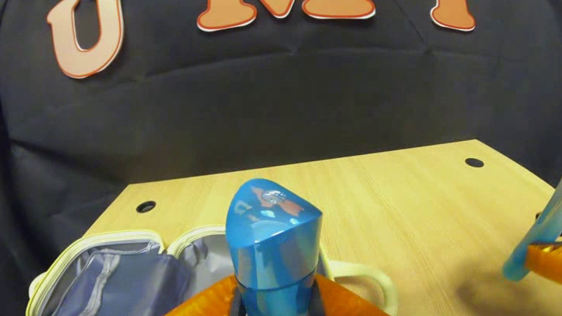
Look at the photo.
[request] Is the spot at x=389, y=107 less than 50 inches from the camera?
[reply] yes
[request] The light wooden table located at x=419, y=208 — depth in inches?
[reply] around 17.0 inches
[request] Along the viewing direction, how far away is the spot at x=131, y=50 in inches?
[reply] around 17.7 inches
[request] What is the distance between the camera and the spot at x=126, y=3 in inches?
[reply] around 14.9 inches
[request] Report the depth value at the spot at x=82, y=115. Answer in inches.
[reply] around 20.6 inches
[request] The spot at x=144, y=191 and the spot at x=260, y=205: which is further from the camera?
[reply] the spot at x=144, y=191
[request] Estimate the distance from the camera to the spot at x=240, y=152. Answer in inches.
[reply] around 25.4 inches
